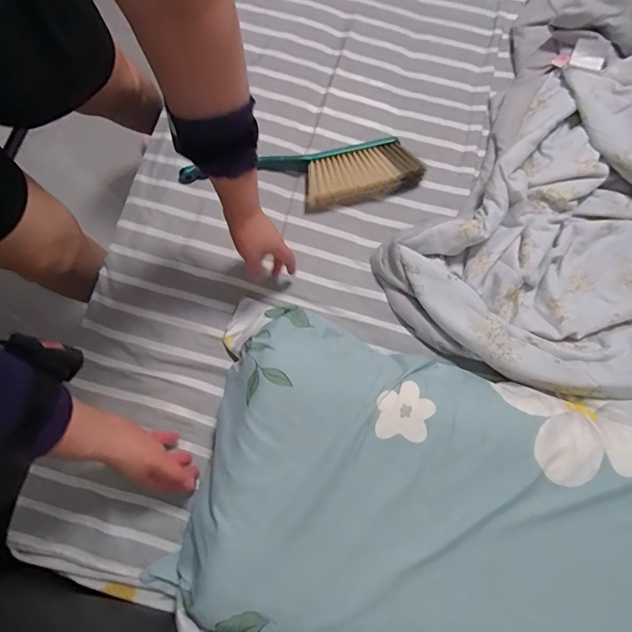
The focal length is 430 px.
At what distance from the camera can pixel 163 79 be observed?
1.287ft

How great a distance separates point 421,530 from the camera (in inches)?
20.53

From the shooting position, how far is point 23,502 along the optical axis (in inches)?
23.43

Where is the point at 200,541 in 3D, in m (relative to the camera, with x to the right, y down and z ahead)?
(-0.137, 0.268, 0.514)

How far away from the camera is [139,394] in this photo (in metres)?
0.621

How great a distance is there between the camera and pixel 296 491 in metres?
0.520

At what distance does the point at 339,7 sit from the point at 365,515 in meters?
0.912

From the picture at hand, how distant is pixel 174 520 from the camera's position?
1.921ft

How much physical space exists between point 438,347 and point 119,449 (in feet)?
1.482

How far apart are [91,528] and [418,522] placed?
1.410 ft

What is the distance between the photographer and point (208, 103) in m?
0.391

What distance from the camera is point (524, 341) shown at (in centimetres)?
61.7

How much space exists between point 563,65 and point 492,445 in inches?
25.61

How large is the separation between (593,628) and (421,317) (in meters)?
0.423

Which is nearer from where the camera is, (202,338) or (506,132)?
(202,338)

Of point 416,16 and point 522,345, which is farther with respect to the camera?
point 416,16

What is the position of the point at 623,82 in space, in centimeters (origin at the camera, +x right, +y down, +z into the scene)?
(49.9, -37.8, 70.2)

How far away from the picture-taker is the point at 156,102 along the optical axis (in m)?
0.925

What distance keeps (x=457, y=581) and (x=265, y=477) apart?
0.255m

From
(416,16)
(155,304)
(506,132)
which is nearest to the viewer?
(155,304)

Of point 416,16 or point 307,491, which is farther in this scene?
point 416,16

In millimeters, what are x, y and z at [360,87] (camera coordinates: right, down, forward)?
(82, -420, 797)

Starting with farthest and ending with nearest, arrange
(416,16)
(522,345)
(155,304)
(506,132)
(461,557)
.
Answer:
1. (416,16)
2. (506,132)
3. (155,304)
4. (522,345)
5. (461,557)
